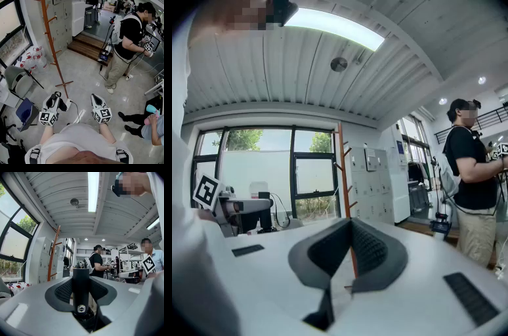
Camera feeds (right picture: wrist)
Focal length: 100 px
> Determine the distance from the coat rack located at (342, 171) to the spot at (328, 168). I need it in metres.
1.553
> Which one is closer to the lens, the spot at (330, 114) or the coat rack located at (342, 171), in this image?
coat rack located at (342, 171)
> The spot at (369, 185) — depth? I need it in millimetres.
1661
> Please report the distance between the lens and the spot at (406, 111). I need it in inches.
68.8
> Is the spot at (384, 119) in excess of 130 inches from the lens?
No
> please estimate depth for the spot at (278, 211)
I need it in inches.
67.7
